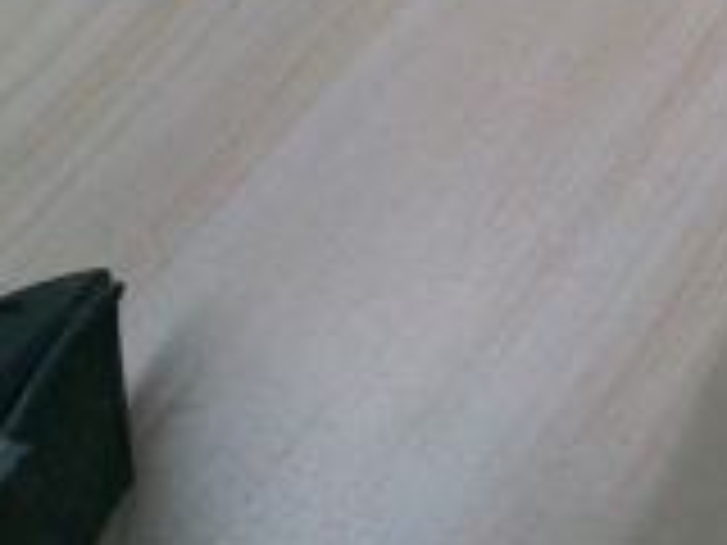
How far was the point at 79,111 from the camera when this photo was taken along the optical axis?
0.413 ft

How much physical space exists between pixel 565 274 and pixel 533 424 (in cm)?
1.9

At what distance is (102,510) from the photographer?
0.311 feet

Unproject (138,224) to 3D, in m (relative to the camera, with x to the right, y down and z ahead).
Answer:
(-0.026, -0.006, 0.117)

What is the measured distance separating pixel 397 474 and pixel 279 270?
0.028 m

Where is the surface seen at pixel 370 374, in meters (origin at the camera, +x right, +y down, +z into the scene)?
(0.001, 0.011, 0.108)

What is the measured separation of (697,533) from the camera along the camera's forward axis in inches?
3.87

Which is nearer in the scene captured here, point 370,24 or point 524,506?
point 524,506

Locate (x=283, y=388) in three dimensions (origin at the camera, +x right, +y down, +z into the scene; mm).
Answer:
(-8, 12, 107)

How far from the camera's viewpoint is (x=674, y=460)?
10.2 centimetres

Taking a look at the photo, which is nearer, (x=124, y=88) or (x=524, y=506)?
(x=524, y=506)

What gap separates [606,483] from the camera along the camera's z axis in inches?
3.97

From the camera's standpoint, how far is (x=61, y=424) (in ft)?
0.251

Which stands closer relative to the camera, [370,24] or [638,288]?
[638,288]

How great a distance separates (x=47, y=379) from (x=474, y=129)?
67 mm

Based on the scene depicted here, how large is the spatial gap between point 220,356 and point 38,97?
0.044 metres

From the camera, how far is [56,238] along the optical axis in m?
0.117

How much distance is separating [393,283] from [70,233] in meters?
0.038

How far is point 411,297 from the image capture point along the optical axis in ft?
0.367

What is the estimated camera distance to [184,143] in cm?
12.3
